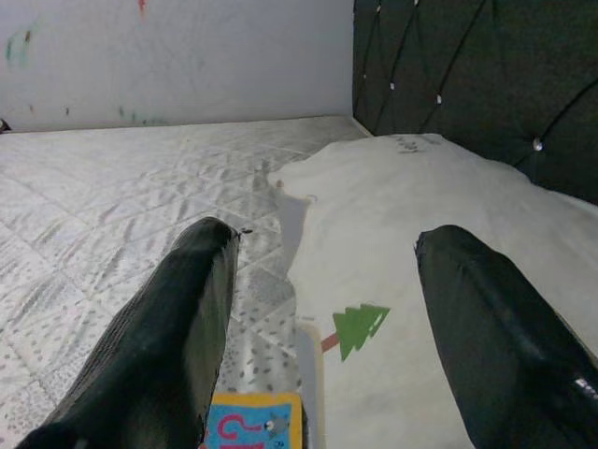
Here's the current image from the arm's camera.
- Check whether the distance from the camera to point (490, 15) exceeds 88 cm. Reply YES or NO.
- NO.
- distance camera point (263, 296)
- Approx. 50 cm.
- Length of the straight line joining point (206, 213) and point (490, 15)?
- Approx. 56 cm.
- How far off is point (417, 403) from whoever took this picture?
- Approx. 22 cm.
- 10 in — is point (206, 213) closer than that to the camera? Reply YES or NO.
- NO.
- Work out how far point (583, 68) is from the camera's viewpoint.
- Approx. 40 cm.
